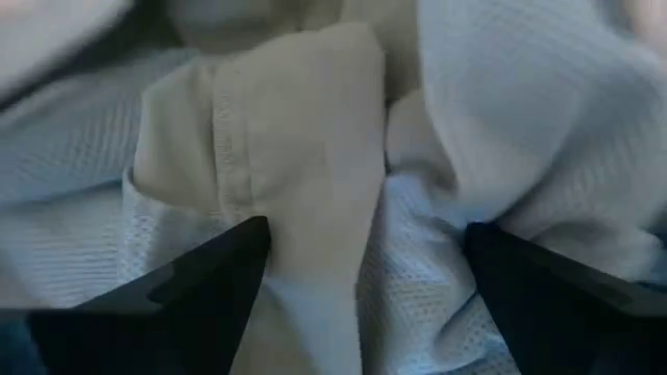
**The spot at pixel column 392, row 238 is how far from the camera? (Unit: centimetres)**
9.9 cm

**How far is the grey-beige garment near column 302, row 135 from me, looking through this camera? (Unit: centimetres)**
10.8 cm

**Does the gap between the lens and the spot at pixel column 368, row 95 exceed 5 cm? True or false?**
True

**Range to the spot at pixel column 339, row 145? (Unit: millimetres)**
106 mm

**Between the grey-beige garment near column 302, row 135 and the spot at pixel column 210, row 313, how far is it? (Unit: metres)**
0.058 m

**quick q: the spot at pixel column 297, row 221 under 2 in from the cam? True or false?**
False

